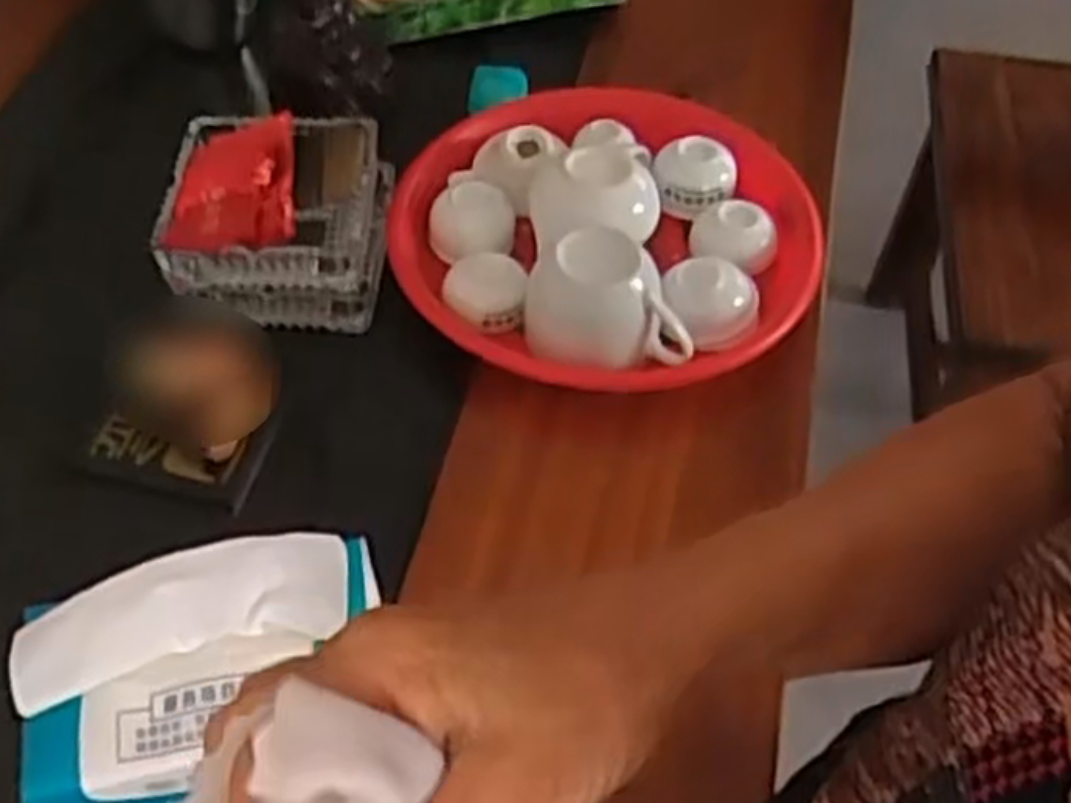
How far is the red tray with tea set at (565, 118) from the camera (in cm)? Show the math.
Edges: (386, 241), (825, 241)
Real size ≈ 26.3 cm
Apparent size = 825 − 386 = 439 px
Focal length ≈ 1200 px
Depth = focal length × real size ÷ apparent size = 1200 × 26.3 ÷ 439 = 71.9 cm
